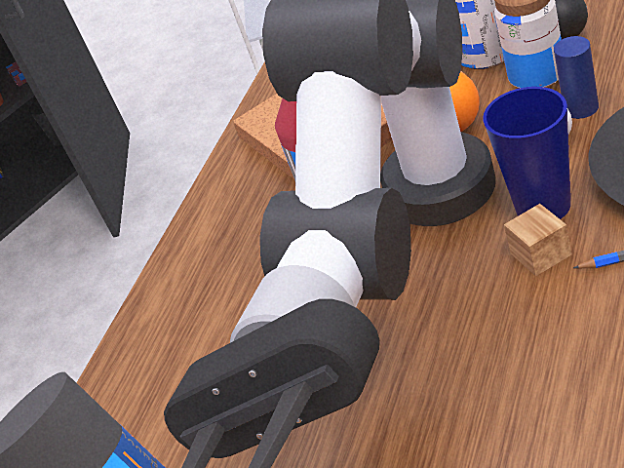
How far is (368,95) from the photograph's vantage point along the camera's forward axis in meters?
0.774

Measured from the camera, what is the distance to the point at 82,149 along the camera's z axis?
7.611 ft

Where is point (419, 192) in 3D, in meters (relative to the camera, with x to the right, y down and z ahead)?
(0.099, -0.038, 0.987)

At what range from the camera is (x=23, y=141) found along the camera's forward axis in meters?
2.806

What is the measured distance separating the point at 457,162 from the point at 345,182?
0.812 feet

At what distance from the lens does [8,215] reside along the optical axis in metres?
2.578

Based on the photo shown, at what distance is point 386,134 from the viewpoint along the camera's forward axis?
1.109 metres

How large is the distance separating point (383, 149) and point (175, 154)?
5.056ft

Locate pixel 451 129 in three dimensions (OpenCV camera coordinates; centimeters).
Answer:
(12.5, -9.4, 96.5)

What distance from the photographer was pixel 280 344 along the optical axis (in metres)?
0.636

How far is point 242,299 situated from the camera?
100.2 cm

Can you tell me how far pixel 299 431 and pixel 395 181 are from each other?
0.874 feet

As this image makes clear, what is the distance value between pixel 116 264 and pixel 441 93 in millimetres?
1513

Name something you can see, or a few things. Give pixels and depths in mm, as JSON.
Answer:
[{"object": "block", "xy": [538, 239], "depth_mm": 894}, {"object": "cylinder", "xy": [576, 76], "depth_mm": 1022}]

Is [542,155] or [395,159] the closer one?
[542,155]

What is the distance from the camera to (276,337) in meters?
0.649
